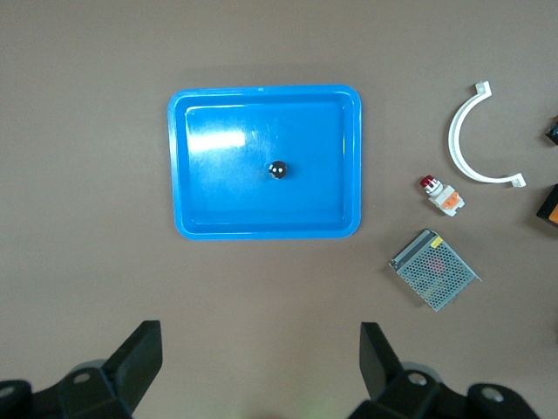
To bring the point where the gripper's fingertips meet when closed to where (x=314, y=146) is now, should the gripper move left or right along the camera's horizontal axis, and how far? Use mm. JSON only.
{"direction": "right", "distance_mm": 69}

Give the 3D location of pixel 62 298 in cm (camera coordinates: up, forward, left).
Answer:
(-16.8, 66.6, 43.6)

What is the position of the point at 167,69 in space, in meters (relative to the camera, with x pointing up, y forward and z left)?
(0.256, 0.599, 0.203)

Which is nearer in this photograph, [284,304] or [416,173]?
[416,173]

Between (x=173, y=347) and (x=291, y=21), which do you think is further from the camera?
(x=173, y=347)

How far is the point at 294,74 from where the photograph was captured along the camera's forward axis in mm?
597

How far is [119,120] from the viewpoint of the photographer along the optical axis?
614 mm

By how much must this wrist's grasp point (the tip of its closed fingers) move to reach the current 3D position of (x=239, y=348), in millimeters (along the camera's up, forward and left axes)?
(-209, 511, 75)

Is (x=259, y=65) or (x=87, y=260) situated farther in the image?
(x=87, y=260)

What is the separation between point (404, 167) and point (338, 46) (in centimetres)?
24.4

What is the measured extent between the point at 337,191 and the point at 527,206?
1.167ft

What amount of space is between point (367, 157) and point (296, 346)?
1.288ft

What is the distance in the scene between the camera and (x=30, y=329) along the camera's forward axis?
0.677 m

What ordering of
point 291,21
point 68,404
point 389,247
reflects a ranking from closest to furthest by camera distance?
point 68,404
point 291,21
point 389,247

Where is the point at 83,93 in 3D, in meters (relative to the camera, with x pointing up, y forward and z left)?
(0.216, 0.607, 0.360)

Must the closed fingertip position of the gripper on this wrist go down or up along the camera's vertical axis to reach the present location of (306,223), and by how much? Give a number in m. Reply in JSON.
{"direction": "up", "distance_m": 0.044}

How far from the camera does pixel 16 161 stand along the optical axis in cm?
62.7

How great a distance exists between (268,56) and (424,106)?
290 mm

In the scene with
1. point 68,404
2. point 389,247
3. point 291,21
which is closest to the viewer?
point 68,404

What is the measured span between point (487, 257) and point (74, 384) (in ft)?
2.320

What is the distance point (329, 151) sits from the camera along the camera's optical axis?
2.018 ft

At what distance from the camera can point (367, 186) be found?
2.049 feet

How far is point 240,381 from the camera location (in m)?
0.687

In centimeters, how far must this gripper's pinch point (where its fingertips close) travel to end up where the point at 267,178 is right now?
47.7

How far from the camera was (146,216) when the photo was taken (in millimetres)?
639

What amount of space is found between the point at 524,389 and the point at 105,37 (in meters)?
1.048

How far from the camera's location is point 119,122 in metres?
0.614
